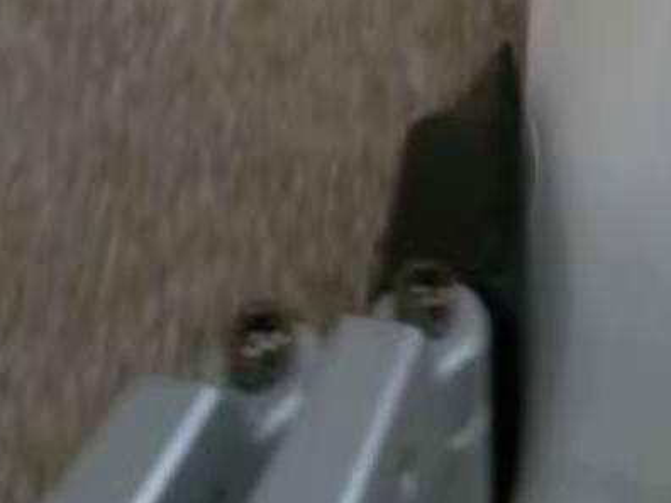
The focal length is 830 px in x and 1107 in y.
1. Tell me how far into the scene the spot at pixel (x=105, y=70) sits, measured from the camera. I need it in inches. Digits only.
4.9
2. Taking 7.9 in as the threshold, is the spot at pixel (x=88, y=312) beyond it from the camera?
nope
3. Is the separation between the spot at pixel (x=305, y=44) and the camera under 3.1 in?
nope
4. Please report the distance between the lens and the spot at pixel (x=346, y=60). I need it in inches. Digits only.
5.1
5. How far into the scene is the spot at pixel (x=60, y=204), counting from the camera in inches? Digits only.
4.7
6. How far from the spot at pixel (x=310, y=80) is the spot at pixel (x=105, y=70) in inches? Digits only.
1.1
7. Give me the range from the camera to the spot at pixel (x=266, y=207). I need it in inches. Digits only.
4.9
